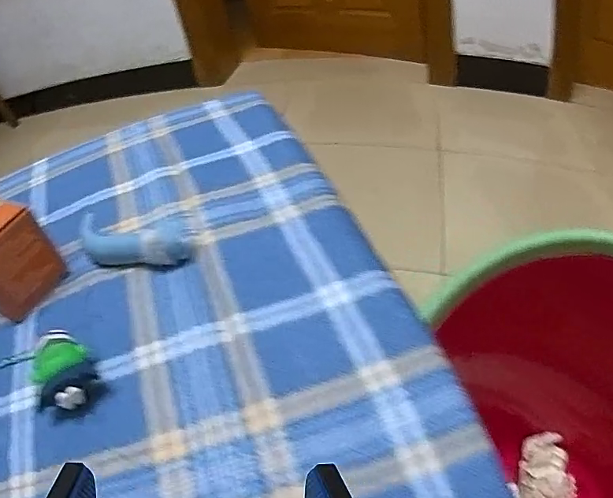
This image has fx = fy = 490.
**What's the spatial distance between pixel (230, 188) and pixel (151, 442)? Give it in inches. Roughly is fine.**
~7 inches

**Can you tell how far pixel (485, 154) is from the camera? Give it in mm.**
About 1321 millimetres.

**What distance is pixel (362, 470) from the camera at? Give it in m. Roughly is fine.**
0.15 metres or so.

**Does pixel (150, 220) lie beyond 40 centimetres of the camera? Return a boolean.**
false

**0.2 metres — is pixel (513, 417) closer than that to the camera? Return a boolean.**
false

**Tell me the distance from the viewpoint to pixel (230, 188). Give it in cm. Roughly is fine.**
It's about 29 centimetres away.

